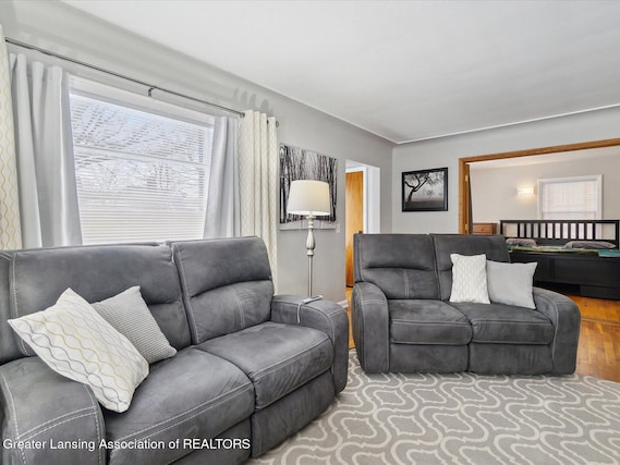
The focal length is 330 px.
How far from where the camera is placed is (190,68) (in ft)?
8.72

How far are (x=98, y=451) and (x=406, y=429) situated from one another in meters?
1.47

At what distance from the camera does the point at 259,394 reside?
148 centimetres

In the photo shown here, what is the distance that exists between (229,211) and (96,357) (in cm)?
173

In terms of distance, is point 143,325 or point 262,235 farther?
point 262,235

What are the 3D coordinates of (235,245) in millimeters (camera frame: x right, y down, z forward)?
(-510, 90, 2284)

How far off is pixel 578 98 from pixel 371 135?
2342mm

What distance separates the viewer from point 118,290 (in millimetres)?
1676

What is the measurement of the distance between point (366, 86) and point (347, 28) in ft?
3.09

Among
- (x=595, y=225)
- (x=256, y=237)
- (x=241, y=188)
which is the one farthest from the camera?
(x=595, y=225)

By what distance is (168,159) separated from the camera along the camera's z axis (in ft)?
8.34

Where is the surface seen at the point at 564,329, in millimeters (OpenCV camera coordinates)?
(1803, 684, 2278)

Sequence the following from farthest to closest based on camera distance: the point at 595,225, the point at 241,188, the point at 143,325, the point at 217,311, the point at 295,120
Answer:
the point at 595,225, the point at 295,120, the point at 241,188, the point at 217,311, the point at 143,325

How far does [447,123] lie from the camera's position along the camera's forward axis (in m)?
4.10

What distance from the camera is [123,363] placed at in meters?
1.27

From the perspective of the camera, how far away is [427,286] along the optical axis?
9.42ft

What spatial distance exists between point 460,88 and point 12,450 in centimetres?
365

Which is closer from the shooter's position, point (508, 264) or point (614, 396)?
point (614, 396)

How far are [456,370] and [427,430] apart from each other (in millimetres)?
747

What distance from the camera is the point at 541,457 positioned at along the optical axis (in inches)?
61.7

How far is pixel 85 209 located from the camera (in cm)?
214

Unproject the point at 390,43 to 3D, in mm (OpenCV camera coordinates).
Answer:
(569, -1334, 2296)

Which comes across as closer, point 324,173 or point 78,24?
point 78,24
